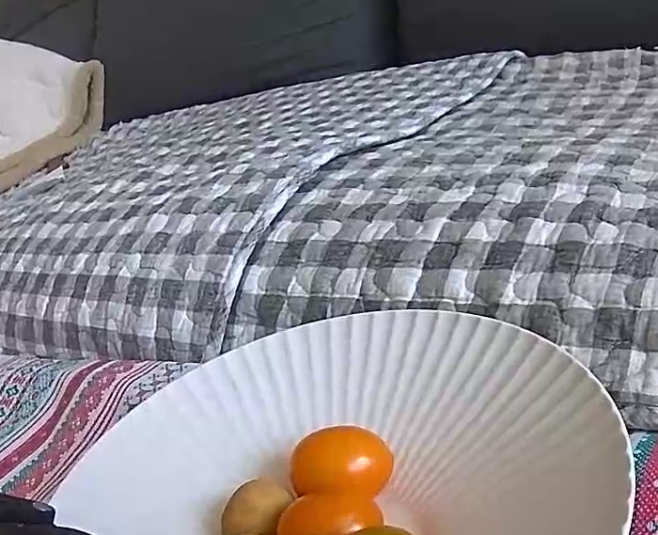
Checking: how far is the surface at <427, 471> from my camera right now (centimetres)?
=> The depth is 24.2 centimetres.
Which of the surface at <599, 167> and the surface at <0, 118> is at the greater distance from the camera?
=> Looks like the surface at <0, 118>.
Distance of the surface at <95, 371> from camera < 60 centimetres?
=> Yes
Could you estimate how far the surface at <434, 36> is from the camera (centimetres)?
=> The surface at <434, 36> sits about 81.1 centimetres away.
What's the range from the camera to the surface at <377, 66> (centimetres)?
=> Looks like 87.1 centimetres.
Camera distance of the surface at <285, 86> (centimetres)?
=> The surface at <285, 86> sits about 91.7 centimetres away.
